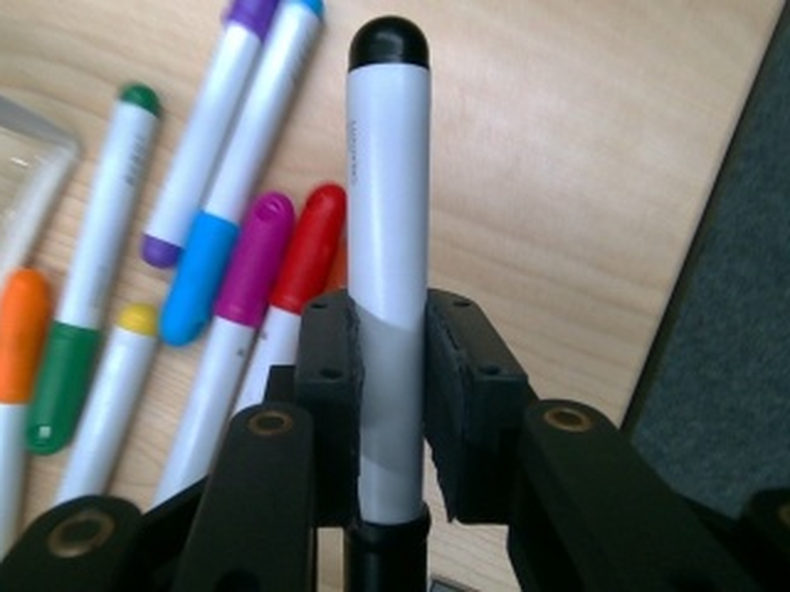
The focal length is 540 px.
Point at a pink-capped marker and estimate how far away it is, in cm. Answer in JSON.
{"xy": [240, 304], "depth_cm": 18.4}
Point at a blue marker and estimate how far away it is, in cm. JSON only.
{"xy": [265, 109], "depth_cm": 18.9}
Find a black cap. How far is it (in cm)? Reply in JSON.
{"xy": [388, 43], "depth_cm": 8.9}
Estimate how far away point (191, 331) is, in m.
0.187
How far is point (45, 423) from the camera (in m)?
0.185
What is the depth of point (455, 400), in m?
0.078
